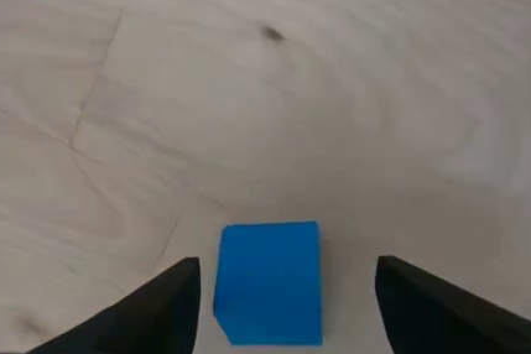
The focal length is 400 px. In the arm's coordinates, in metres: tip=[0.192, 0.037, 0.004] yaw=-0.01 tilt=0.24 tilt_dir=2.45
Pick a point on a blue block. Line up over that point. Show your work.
Blue block: at (271, 284)
Going straight down, the gripper lands at: (286, 268)
Gap right in the image ≈ -0.004 m
Gap up in the image ≈ -0.004 m
Image right, in the arm's axes = (cos(yaw), sin(yaw)) = (cos(-0.01), sin(-0.01)) = (1.000, -0.010)
Image up, in the arm's axes = (-sin(yaw), cos(yaw)) = (0.010, 1.000)
Move = gap right · image right + gap up · image up = -0.004 · (1.000, -0.010) + (-0.004) · (0.010, 1.000) = (-0.004, -0.004) m
Goal = tip + move = (0.192, 0.037) + (-0.004, -0.004) = (0.188, 0.033) m
Distance to move = √((-0.004)² + (-0.004)²) = 0.006 m
Lined up before the move (within 0.02 m)? 0.006 < 0.02, so yes
